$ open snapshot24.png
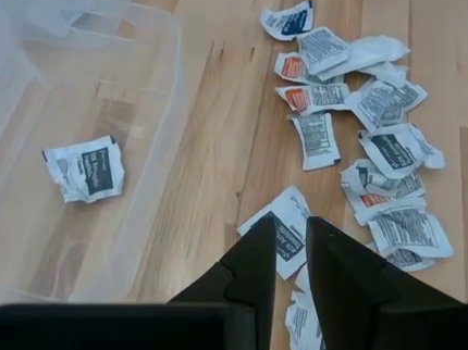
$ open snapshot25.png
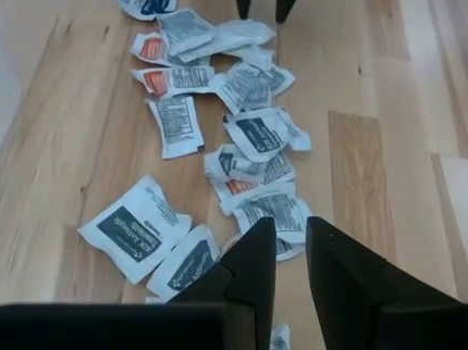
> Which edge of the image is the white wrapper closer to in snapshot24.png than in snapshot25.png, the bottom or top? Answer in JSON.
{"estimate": "top"}
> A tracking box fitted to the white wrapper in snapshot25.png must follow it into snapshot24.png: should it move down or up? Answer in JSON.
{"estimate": "up"}
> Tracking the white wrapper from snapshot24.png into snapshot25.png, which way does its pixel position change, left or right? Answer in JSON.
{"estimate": "left"}
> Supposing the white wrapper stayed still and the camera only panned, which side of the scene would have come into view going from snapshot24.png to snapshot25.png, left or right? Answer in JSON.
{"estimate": "right"}
